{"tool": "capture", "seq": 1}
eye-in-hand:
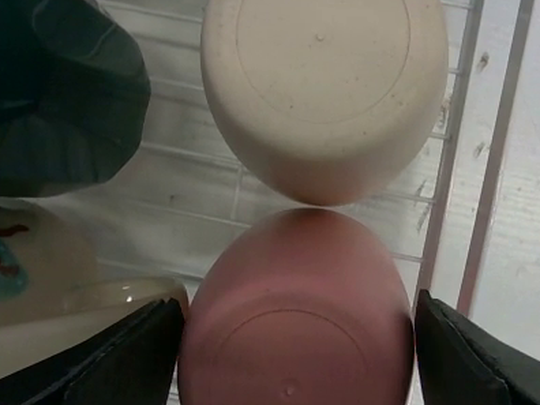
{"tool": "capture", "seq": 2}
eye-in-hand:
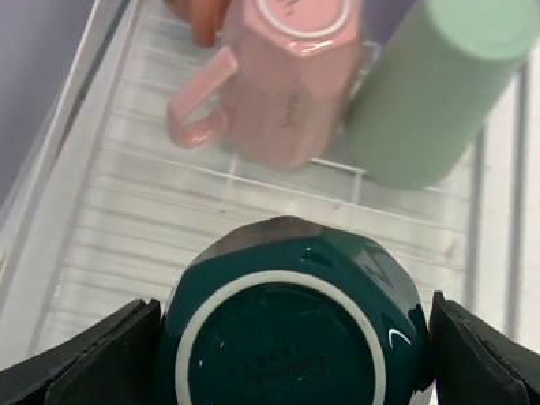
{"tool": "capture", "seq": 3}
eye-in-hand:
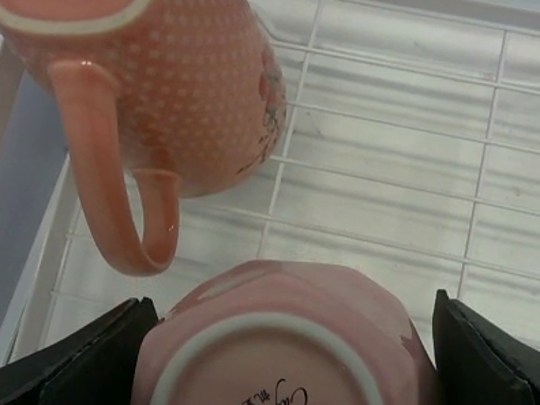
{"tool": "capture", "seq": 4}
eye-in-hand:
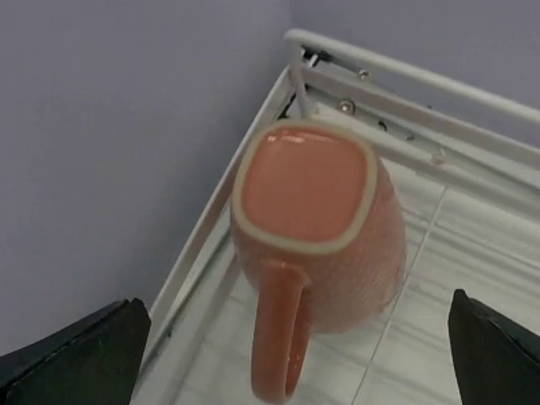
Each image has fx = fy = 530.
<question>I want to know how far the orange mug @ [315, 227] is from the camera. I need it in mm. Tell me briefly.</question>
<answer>181 mm from the camera.</answer>
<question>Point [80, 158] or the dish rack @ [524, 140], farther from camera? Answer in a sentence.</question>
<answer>The dish rack @ [524, 140] is the farther one.</answer>
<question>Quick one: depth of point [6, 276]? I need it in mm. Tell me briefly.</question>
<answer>244 mm from the camera.</answer>
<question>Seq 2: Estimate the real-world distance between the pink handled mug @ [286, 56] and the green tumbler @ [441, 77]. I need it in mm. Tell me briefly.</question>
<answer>Straight line: 78 mm.</answer>
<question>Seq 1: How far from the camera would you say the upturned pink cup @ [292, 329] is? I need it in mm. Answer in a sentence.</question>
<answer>The camera is 113 mm from the upturned pink cup @ [292, 329].</answer>
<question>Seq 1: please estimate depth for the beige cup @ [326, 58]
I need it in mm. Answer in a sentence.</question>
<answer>It's roughly 114 mm from the lens.</answer>
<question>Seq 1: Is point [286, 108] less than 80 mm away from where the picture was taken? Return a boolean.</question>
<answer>False</answer>
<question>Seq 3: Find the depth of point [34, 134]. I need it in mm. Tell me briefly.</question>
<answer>About 294 mm.</answer>
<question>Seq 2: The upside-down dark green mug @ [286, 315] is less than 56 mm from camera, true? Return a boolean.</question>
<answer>False</answer>
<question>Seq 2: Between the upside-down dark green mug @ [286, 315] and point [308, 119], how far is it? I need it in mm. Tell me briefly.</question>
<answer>About 200 mm apart.</answer>
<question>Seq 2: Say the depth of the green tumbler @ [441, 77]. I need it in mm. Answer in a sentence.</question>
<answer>The depth is 267 mm.</answer>
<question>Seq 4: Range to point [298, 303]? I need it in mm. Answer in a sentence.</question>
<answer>The camera is 193 mm from point [298, 303].</answer>
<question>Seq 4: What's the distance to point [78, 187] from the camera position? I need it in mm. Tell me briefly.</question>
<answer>Roughly 261 mm.</answer>
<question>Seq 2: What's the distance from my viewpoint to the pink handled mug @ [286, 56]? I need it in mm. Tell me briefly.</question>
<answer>265 mm, roughly.</answer>
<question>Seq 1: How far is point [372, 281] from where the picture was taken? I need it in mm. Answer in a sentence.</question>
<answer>It's about 126 mm away.</answer>
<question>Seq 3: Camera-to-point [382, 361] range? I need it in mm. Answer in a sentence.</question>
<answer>I'd say 101 mm.</answer>
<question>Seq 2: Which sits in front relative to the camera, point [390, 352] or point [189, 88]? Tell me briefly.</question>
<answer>Point [390, 352], by the look of it.</answer>
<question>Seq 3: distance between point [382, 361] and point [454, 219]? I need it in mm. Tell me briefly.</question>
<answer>Looks like 172 mm.</answer>
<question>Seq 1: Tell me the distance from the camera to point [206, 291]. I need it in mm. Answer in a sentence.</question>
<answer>Its depth is about 125 mm.</answer>
